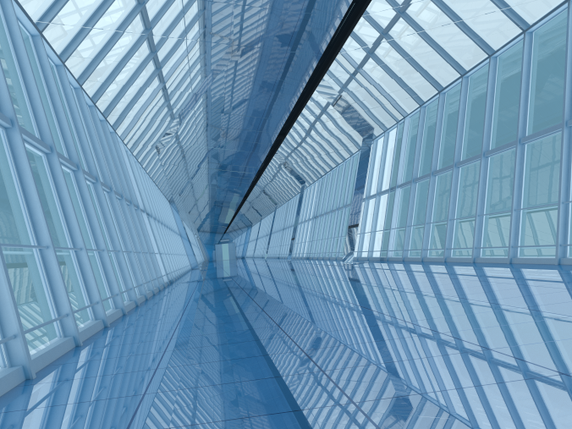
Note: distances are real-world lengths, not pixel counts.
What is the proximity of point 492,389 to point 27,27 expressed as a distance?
9.85 metres

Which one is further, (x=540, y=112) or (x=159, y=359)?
(x=540, y=112)

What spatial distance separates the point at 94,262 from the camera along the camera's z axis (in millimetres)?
18614

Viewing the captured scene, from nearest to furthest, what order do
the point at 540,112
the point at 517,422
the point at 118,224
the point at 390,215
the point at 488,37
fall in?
the point at 517,422 < the point at 488,37 < the point at 118,224 < the point at 540,112 < the point at 390,215

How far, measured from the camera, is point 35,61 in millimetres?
24970

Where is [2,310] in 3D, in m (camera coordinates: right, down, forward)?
(-2.05, 0.65, 5.64)

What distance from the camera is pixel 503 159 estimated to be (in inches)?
1344

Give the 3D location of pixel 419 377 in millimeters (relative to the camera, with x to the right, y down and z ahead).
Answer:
(677, 784, 4050)

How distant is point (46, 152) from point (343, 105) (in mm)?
9150

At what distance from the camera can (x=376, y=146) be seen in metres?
24.9

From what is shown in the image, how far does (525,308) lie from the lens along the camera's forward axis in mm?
6621

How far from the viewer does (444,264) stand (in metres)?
17.0

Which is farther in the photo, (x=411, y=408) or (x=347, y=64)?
(x=347, y=64)

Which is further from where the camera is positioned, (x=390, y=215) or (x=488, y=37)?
(x=390, y=215)

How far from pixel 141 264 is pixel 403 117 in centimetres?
1069

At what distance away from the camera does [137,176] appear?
24.1 metres

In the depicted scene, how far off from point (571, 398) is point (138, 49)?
10.2 meters

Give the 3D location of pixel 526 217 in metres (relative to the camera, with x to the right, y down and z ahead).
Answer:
(10.63, 0.04, 33.08)

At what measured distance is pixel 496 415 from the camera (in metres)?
3.11

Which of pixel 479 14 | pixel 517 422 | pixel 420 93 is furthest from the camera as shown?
pixel 420 93

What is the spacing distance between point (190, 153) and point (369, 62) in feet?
42.6

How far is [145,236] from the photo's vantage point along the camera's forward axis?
21.5 m

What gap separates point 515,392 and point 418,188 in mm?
35073
